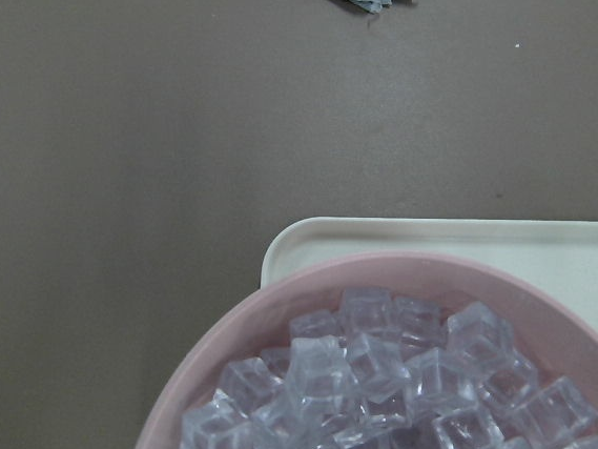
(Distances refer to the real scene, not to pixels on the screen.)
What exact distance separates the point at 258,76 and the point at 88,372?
0.721ft

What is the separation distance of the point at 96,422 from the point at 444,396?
18.9 centimetres

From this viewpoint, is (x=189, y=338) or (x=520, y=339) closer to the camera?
(x=520, y=339)

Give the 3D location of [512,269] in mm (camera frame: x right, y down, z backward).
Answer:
(130, 28, -293)

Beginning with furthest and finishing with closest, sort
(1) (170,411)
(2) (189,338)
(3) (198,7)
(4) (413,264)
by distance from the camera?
(3) (198,7), (2) (189,338), (4) (413,264), (1) (170,411)

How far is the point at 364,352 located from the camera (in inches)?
7.95

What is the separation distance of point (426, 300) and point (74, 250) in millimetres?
215

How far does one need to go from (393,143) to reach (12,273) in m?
0.26

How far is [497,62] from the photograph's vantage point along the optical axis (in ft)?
1.13

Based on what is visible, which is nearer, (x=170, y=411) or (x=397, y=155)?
(x=170, y=411)

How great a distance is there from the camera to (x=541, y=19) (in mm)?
358

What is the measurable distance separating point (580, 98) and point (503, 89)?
0.177 feet

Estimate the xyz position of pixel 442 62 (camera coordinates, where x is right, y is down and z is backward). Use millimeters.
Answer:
(104, -117, -346)

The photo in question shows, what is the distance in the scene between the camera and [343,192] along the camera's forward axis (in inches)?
12.37

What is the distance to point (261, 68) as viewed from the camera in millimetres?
347

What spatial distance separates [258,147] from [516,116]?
0.589 ft

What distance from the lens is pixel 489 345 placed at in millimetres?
209

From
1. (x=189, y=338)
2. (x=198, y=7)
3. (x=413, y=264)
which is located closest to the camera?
(x=413, y=264)

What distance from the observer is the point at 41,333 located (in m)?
0.29

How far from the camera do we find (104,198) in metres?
0.32

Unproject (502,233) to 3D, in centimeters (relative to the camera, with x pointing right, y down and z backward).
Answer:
(12.7, 0.6, -29.9)

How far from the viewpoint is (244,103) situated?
0.34 m

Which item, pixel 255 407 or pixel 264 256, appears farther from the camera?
pixel 264 256
